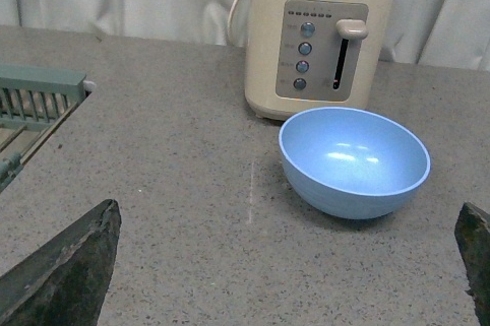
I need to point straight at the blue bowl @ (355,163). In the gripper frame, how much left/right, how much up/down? The alignment correction needed for the blue bowl @ (355,163) in the gripper's own frame is 103 mm right and 165 mm down.
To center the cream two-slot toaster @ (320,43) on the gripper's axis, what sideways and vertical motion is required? Move the gripper 68 mm right and 57 mm down.
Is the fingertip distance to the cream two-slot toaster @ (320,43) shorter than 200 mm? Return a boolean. false
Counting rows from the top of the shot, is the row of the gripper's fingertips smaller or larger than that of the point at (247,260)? The row number is smaller for the gripper's fingertips.
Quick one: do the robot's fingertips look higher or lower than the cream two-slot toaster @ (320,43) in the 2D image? The robot's fingertips are lower in the 2D image.
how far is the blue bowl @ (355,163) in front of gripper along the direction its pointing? 275 mm forward.
